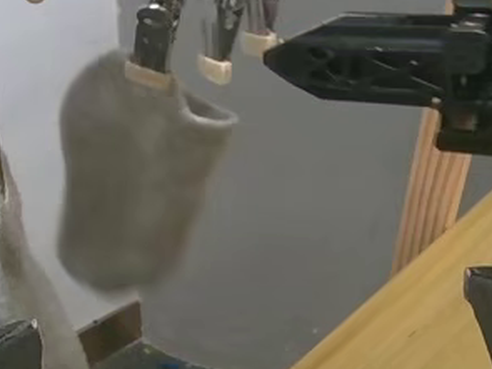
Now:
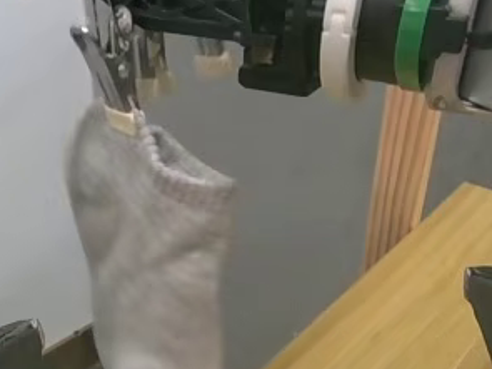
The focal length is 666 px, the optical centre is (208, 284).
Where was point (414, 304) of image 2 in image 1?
[450, 305]
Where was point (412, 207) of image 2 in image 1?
[448, 208]
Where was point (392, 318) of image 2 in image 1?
[428, 317]
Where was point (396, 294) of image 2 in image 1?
[431, 294]
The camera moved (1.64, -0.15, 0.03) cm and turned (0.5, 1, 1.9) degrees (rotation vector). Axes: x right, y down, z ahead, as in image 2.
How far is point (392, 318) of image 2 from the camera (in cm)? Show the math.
In image 1: (428, 317)
Lens distortion: small
With the camera's turn undone = (428, 317) rotated by (-0.5, -1, -1.9) degrees = (416, 316)
Parallax in x = 416 - 392 = 24 px
Pixels from centre = 416 - 208 = 208 px
Depth = (focal length * move right - pixels from centre * move ahead) / parallax = (666 * 1.64 - 208 * 0.03) / 24 = (1092.24 - 6.24) / 24 = 1086 / 24 = 45.2 cm
